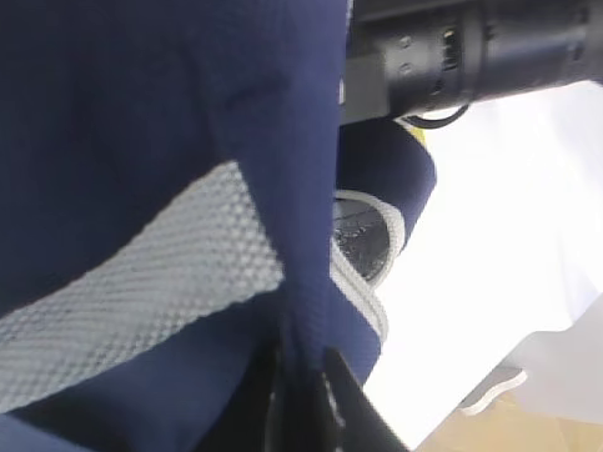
1. Which object has the greater depth, the spot at pixel column 526, row 365 or the spot at pixel column 445, row 386?
A) the spot at pixel column 526, row 365
B) the spot at pixel column 445, row 386
A) the spot at pixel column 526, row 365
2. Which object has the greater depth, the spot at pixel column 302, row 387 or the spot at pixel column 538, row 297?
A) the spot at pixel column 302, row 387
B) the spot at pixel column 538, row 297
B) the spot at pixel column 538, row 297
3. Which object has the greater depth, the spot at pixel column 533, row 442 or the spot at pixel column 430, row 146?
A) the spot at pixel column 533, row 442
B) the spot at pixel column 430, row 146
A) the spot at pixel column 533, row 442
